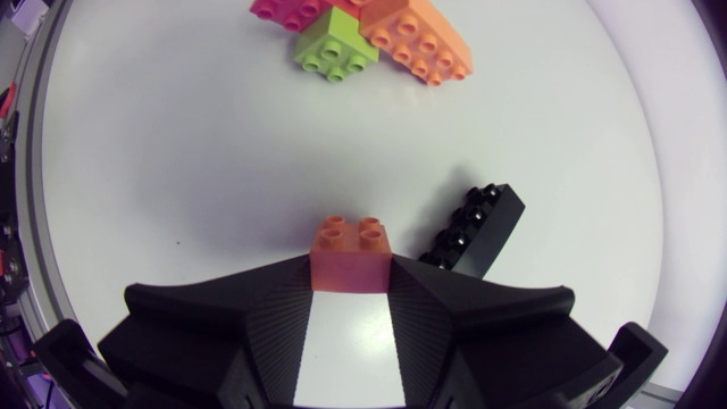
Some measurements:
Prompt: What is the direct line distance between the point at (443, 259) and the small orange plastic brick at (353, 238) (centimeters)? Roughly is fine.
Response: That's roughly 5 centimeters.

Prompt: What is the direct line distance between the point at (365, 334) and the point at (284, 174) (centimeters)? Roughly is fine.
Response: That's roughly 10 centimeters.

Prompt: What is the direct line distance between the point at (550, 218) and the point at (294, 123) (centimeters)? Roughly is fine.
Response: That's roughly 19 centimeters.

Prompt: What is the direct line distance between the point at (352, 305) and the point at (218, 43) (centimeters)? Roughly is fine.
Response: That's roughly 18 centimeters.

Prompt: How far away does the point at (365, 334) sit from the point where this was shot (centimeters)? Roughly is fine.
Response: It's roughly 13 centimeters from the lens.

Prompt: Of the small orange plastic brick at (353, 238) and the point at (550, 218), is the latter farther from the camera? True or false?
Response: true

